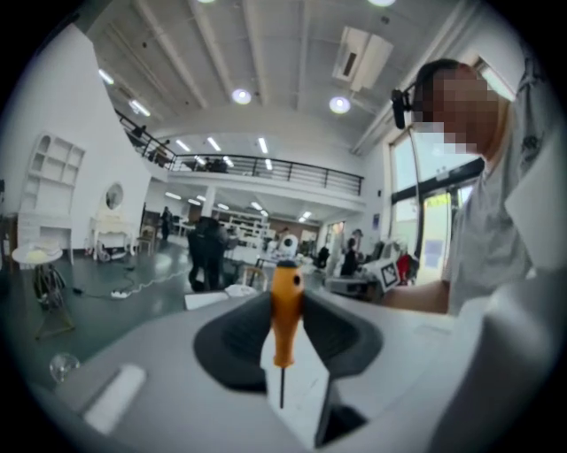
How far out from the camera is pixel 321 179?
431.6 centimetres

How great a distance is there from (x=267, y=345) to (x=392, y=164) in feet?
15.335

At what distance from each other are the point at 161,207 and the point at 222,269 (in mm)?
7038

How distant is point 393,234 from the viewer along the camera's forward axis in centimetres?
285.7

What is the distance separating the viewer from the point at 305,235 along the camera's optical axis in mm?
6770

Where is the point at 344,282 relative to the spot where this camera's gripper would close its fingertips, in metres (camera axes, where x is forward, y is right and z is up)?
(0.177, 0.131, -0.077)

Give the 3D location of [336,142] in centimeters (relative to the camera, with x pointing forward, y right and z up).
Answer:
(424.1, 187.9, 314.7)

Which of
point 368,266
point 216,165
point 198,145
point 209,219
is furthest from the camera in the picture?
point 198,145

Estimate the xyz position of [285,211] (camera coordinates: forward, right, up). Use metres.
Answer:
(6.859, 0.038, 0.851)

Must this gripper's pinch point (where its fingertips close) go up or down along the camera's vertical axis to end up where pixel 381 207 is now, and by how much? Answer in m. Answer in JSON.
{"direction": "up", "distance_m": 0.583}

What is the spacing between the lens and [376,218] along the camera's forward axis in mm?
3224

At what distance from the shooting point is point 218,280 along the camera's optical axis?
1.295 m

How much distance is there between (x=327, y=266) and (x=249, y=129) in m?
6.037

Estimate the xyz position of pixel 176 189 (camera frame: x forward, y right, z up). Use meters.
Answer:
(5.802, -5.725, 1.999)

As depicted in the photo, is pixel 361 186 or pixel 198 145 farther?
pixel 198 145

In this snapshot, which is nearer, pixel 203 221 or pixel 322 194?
pixel 203 221

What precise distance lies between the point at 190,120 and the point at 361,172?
7.897 meters

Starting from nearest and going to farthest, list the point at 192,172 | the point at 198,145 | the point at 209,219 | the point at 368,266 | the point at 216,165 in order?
the point at 368,266 < the point at 209,219 < the point at 192,172 < the point at 216,165 < the point at 198,145

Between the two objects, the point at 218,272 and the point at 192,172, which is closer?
the point at 218,272

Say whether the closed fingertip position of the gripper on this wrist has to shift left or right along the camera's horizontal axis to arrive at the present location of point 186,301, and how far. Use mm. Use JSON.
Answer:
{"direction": "left", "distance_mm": 393}

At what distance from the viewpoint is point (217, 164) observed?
483.2 cm

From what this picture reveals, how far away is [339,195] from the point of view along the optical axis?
3876 mm

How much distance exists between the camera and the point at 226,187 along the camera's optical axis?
4.137m

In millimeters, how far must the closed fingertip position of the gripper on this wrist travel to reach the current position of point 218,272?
1457

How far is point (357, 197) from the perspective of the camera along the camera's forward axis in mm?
3848

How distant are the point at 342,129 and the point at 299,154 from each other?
202.9 centimetres

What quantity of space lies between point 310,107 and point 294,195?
3.529 m
